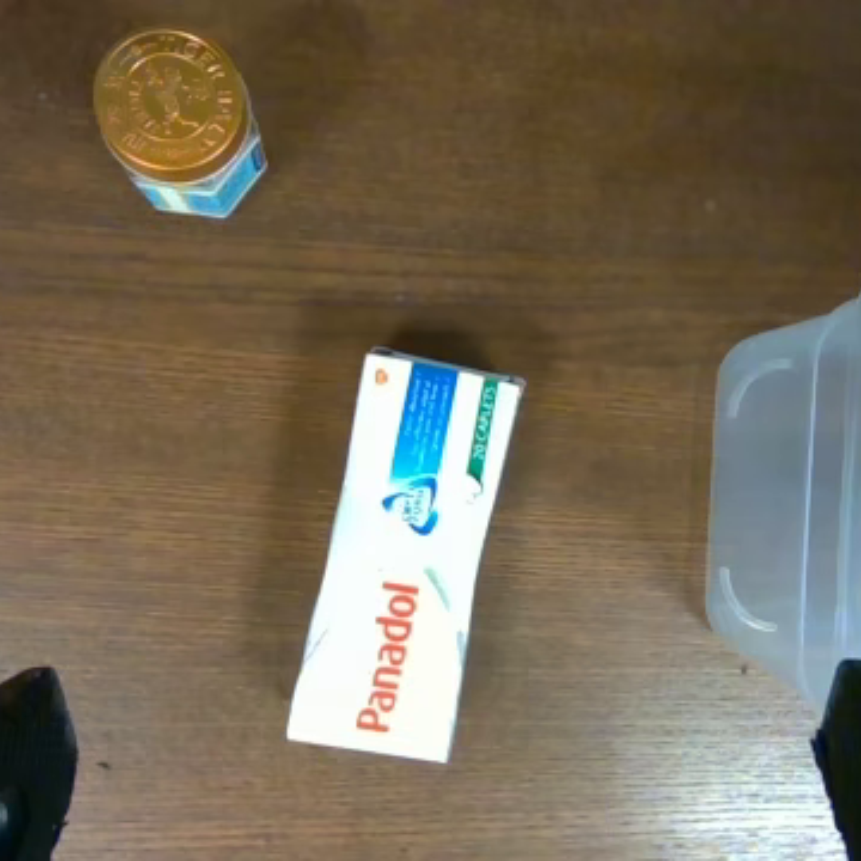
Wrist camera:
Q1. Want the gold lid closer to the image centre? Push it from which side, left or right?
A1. left

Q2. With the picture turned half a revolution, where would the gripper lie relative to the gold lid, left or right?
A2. left

